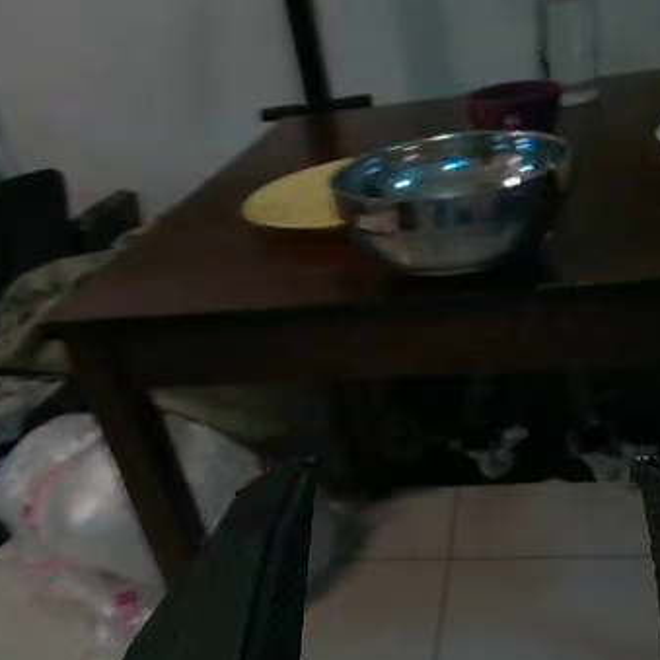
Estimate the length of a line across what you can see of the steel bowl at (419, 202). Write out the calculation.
True span ≈ 14.0 cm
Edge pixels: (337, 202), (559, 202)
Apparent span = 559 − 337 = 222 px
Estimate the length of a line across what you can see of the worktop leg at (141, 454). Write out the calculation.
True span ≈ 4.7 cm
Edge pixels: (117, 466), (170, 442)
Apparent span = √((170 − 117)² + (466 − 442)²) = 58 px
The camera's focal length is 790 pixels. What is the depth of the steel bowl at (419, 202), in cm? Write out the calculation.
Depth = focal length × true span / apparent span = 790 × 14.0 / 222 = 49.8 cm
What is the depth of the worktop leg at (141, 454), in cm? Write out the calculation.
Depth = focal length × true span / apparent span = 790 × 4.7 / 58 = 64.0 cm
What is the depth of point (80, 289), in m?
0.645
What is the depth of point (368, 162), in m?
0.585
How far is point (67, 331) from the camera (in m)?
0.594
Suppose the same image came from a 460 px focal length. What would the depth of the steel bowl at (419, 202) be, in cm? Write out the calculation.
Depth = focal length × true span / apparent span = 460 × 14.0 / 222 = 29.0 cm
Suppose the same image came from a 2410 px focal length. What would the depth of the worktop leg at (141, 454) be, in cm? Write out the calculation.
Depth = focal length × true span / apparent span = 2410 × 4.7 / 58 = 195.3 cm
